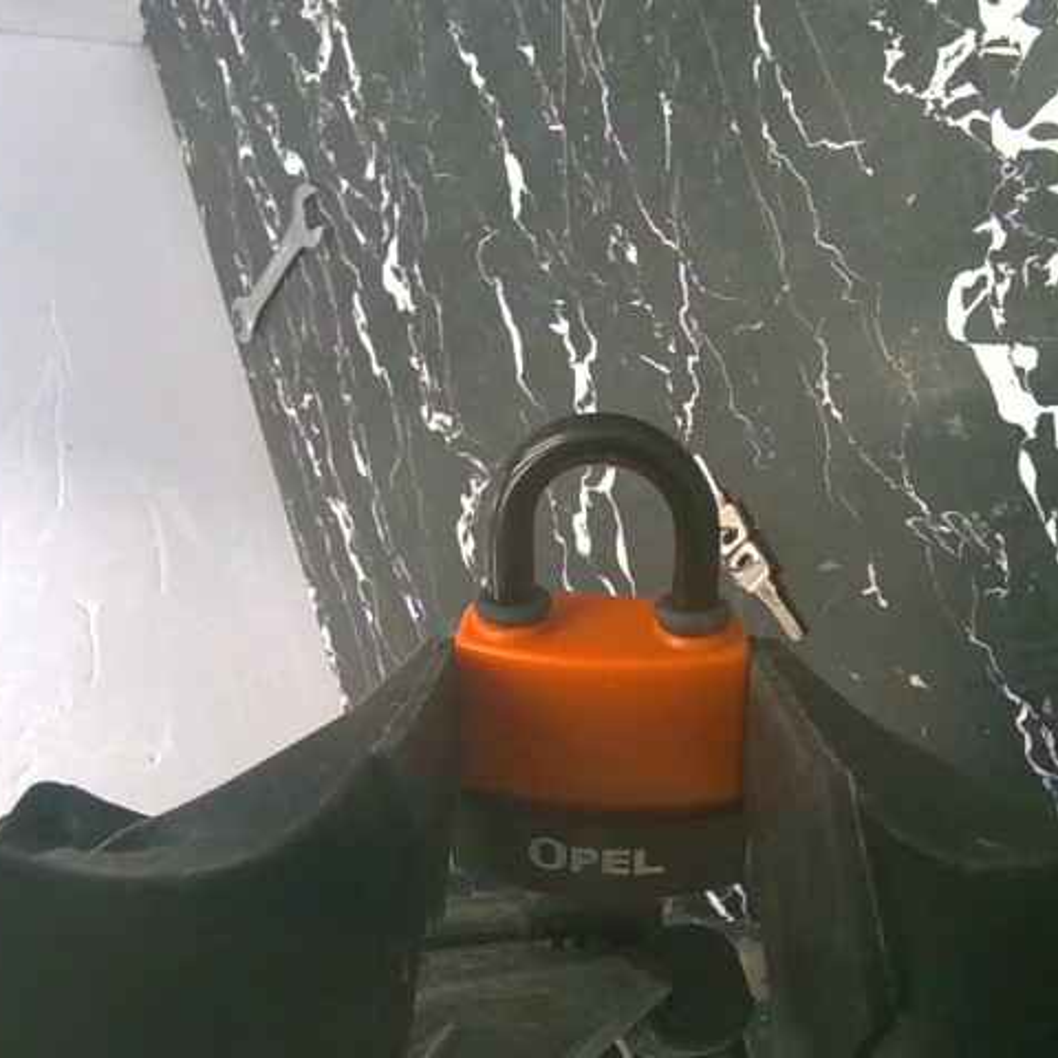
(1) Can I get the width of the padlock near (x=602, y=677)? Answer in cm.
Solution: 4.0 cm
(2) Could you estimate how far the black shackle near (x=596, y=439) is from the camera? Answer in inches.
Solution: 4.9 in
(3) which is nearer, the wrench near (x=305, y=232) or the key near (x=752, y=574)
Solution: the key
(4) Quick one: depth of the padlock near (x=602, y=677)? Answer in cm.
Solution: 12.8 cm
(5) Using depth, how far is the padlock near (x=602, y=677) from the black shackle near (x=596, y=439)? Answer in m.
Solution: 0.032 m
